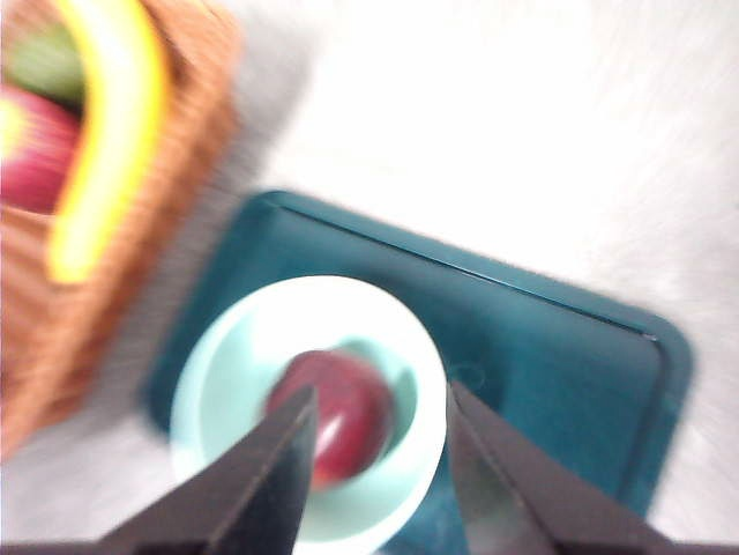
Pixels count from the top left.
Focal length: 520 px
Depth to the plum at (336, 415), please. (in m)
0.225 m
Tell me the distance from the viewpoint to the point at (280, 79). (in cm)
35.7 cm
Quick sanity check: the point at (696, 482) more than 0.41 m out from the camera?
nope
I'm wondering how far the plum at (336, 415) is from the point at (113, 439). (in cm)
16.3 cm
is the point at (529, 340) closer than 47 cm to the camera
yep
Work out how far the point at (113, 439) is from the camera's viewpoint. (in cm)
30.6 cm
